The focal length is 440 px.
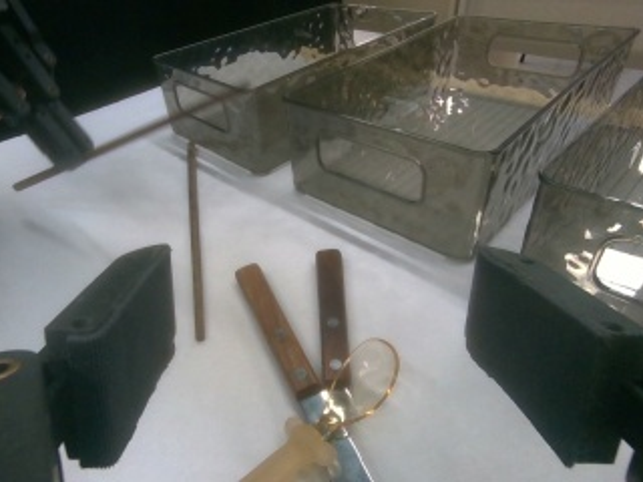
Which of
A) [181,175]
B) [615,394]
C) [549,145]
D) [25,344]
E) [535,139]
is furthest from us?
[181,175]

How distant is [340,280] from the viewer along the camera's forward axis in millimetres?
259

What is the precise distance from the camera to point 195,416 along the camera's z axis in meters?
0.202

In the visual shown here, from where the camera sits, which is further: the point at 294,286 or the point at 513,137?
the point at 294,286

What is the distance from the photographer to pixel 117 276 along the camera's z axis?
7.7cm

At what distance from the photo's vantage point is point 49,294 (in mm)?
270

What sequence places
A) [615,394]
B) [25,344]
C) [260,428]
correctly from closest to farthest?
[615,394] → [260,428] → [25,344]

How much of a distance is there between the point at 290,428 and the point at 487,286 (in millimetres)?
121

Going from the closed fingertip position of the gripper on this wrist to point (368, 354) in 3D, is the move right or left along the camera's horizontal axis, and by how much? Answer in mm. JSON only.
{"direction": "right", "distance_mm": 26}

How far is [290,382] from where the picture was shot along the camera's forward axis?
8.26 inches

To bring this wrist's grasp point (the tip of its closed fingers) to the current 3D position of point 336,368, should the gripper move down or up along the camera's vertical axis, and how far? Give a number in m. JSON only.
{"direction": "down", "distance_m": 0.055}

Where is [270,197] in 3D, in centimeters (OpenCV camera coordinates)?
(-4.2, -3.5, 34.9)

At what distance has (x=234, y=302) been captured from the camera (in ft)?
0.852

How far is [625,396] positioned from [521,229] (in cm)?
24.8

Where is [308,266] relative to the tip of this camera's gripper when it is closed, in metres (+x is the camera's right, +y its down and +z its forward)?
(-0.007, 0.010, 0.170)

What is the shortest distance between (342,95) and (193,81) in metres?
0.128

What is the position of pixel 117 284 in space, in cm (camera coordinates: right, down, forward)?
(-3.6, 0.8, 7.5)

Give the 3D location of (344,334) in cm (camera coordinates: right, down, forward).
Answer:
(1.1, 4.8, 22.7)

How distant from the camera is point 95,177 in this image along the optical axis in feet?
1.272

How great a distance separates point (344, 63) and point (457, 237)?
202mm

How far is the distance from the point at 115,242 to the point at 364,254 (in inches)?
7.18

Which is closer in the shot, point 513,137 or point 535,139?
point 513,137

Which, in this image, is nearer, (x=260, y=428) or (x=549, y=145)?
(x=260, y=428)

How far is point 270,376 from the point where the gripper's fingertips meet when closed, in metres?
0.126

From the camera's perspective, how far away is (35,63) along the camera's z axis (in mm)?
264

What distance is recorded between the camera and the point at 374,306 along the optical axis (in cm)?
25.5

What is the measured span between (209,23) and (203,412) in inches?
46.21
